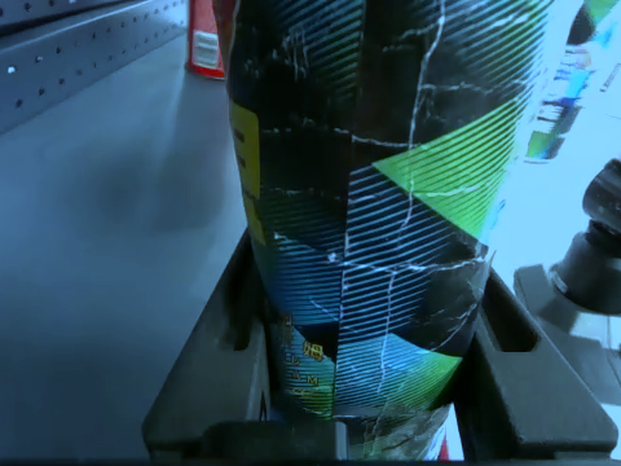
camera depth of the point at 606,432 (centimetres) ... 6.2
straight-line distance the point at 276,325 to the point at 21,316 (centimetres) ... 17.3
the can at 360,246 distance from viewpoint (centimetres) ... 6.5
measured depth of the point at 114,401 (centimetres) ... 17.2
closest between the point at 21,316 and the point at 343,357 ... point at 343,357
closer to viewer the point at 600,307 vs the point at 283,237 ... point at 283,237
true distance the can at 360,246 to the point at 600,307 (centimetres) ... 41.2
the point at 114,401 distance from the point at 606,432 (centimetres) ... 17.1
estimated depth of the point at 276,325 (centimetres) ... 8.0
